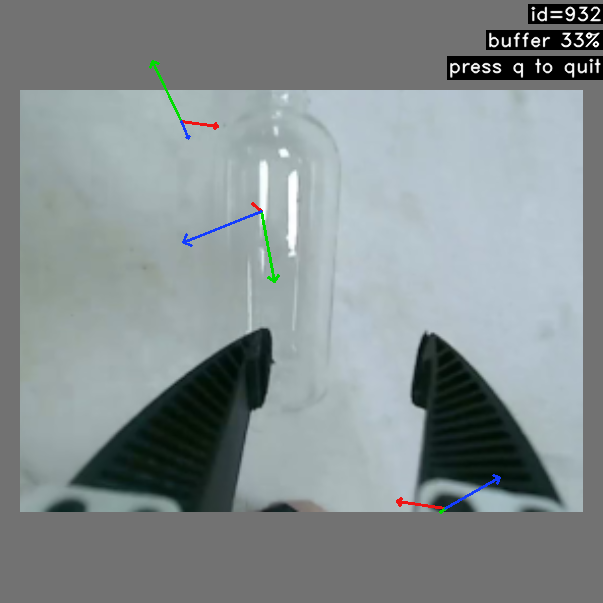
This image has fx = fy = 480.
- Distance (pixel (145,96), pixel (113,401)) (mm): 127
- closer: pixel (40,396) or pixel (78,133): pixel (78,133)
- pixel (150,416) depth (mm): 98
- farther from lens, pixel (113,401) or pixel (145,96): pixel (113,401)
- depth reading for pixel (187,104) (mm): 179
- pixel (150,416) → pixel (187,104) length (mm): 126
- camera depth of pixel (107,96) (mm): 179
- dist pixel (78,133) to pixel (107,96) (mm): 18
